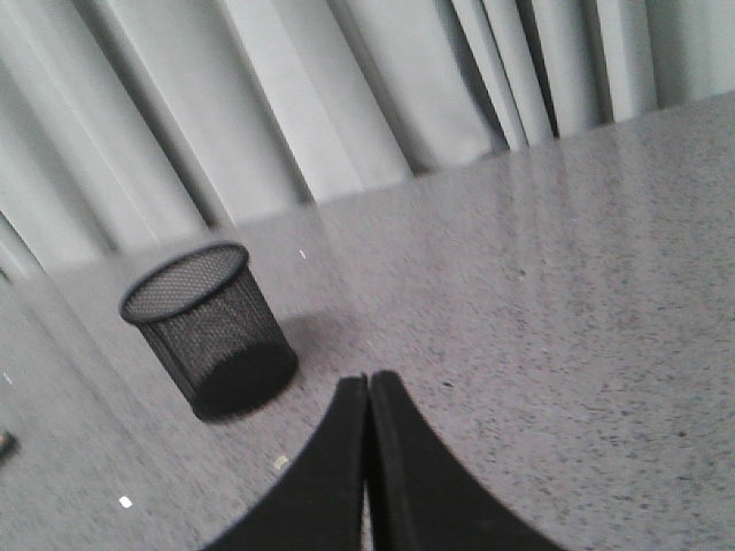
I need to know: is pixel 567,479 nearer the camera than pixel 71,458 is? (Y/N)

Y

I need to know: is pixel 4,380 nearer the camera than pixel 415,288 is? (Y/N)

N

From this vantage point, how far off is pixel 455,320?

The distance from the camera to pixel 455,320 is 399mm.

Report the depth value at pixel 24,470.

The range from the camera to pixel 24,470 is 421mm.

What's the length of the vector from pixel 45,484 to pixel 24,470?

The distance separating pixel 45,484 and pixel 24,470 is roughly 39mm.

